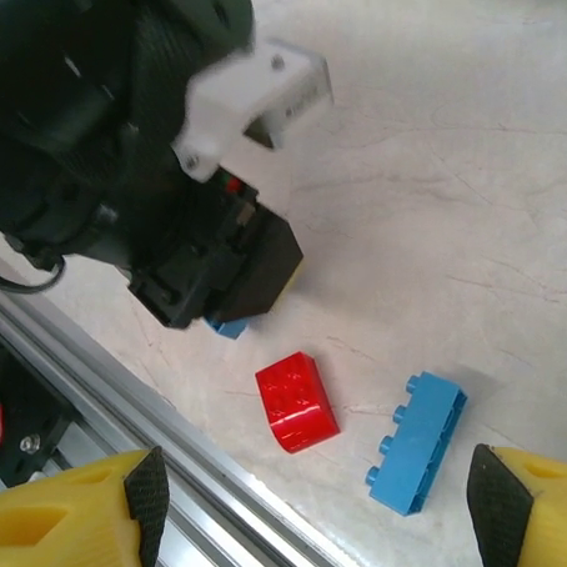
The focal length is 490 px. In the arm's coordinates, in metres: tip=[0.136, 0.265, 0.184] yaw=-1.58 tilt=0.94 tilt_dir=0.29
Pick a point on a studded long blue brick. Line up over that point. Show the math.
Studded long blue brick: at (417, 441)
Where the gripper would land: (451, 492)
Offset right in the picture ≈ -0.008 m
Offset up in the picture ≈ 0.021 m
Picture right, in the arm's axes = (cos(yaw), sin(yaw)) = (cos(-1.58), sin(-1.58)) = (-0.009, -1.000)
Picture up, in the arm's axes = (-sin(yaw), cos(yaw)) = (1.000, -0.009)
Move = offset right × picture right + offset up × picture up = -0.008 × (-0.009, -1.000) + 0.021 × (1.000, -0.009) = (0.021, 0.008) m
Target = tip + move = (0.136, 0.265) + (0.021, 0.008) = (0.157, 0.273) m
Length of the move = √(0.021² + 0.008²) = 0.022 m
Lined up to begin with (within 0.02 m)? 0.022 ≥ 0.02, so no
